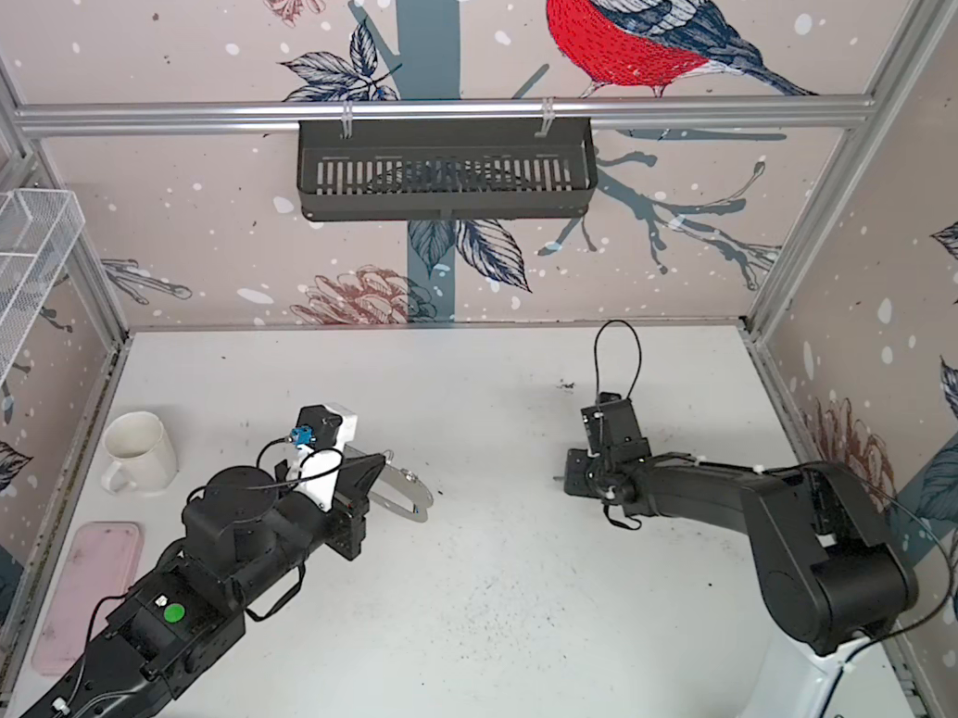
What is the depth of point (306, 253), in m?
1.181
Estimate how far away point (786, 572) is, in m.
0.521
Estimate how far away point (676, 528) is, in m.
0.970
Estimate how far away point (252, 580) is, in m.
0.562
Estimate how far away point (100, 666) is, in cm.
48.8
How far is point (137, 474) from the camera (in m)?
0.982
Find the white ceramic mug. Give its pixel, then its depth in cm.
(140, 451), 95.8 cm
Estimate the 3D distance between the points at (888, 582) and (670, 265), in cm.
79.0
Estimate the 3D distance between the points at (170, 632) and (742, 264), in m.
1.110
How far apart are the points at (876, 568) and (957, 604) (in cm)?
45.6
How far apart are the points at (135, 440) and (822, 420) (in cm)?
108.9
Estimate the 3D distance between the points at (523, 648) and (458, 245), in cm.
66.4
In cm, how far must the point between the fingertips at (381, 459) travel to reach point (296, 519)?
13.1
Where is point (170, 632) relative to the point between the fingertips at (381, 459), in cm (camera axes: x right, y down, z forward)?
-15.3, 11.0, -19.3
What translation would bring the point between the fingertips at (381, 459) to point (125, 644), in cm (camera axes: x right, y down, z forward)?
-18.4, 11.6, -20.0
